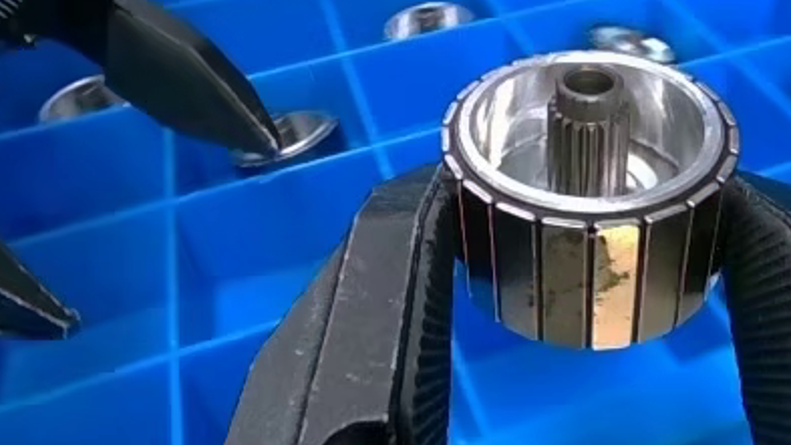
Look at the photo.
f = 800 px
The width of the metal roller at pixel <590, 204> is 0.028 meters.
